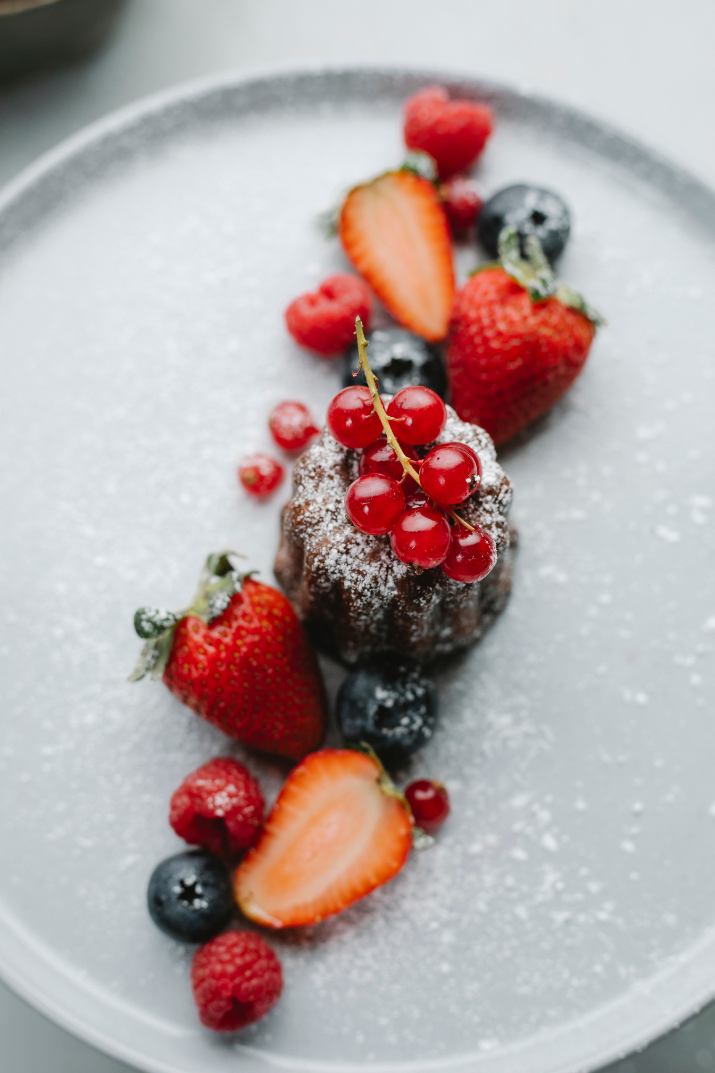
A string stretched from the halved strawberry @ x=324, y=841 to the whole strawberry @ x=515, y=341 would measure 90 millimeters.
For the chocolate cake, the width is 37 millimeters.
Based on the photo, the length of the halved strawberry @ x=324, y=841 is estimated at 32 millimeters.
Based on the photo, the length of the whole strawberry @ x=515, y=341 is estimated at 36 millimeters.
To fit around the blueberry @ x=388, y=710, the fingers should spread 17 millimeters.
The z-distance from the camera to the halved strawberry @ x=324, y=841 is 199 millimeters.
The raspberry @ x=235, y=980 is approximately 17 millimeters in width.
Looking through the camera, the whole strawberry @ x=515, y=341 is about 205 millimeters away.
